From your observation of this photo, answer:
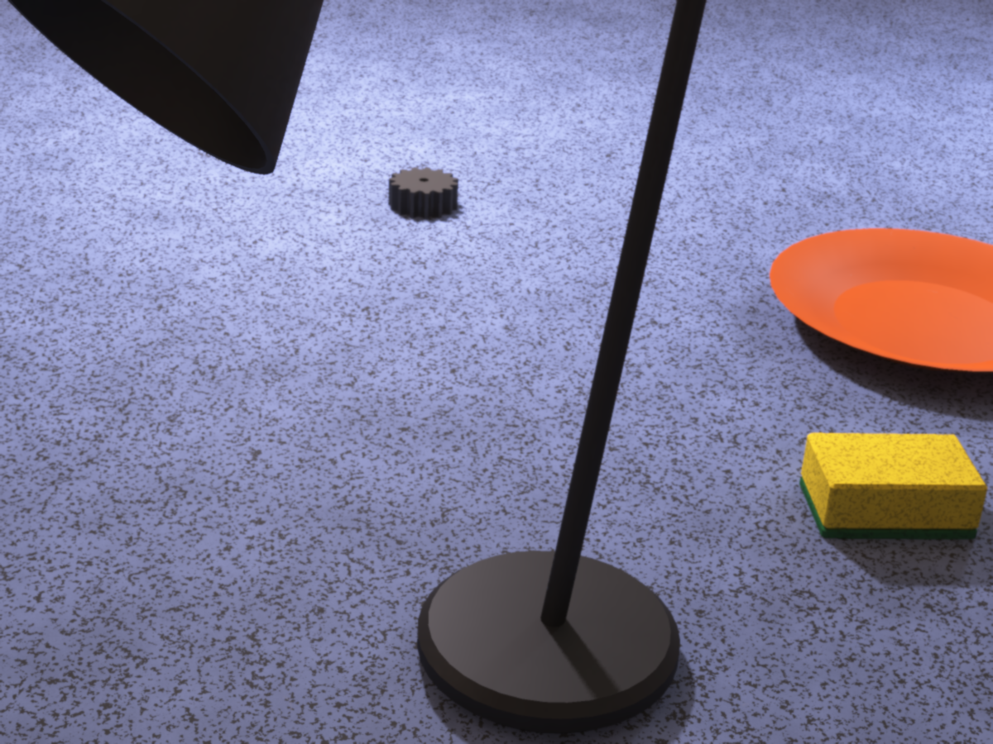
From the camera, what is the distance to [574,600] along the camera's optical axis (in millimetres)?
749

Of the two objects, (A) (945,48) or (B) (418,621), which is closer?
(B) (418,621)

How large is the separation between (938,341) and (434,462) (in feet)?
1.223

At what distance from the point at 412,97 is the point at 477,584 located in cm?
76.7

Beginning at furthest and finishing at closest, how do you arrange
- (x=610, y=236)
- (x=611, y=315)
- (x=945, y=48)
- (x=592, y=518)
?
1. (x=945, y=48)
2. (x=610, y=236)
3. (x=592, y=518)
4. (x=611, y=315)

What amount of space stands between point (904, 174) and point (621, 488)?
0.577 meters

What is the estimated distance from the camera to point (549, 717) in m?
0.682

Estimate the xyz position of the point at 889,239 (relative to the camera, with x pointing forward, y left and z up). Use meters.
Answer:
(1.146, -0.290, 0.098)

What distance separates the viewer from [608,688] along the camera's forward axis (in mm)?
694

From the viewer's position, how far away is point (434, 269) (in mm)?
1111

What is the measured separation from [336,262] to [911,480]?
0.460 meters

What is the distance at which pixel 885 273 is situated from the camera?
112.7 centimetres

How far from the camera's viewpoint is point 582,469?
70.2 centimetres

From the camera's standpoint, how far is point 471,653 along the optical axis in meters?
0.710

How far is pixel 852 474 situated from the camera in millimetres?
830

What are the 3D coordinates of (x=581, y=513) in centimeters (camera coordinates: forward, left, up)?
(70.9, -3.9, -6.5)

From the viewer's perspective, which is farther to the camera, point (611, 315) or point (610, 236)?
point (610, 236)

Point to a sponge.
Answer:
(891,486)
